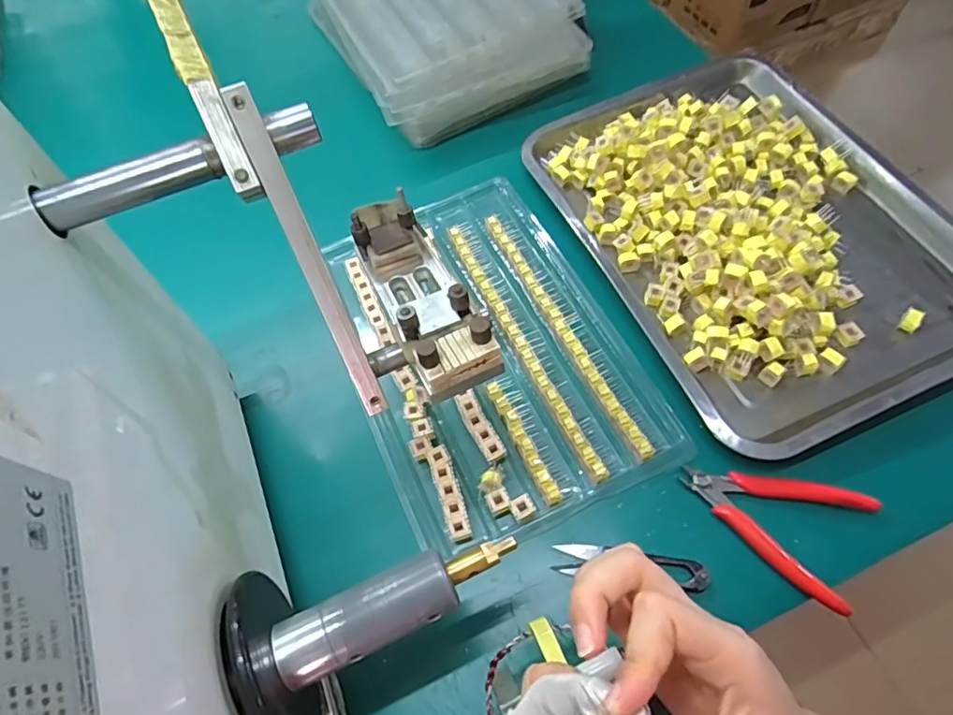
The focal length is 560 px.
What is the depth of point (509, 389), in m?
0.46
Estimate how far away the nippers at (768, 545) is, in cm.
38.8
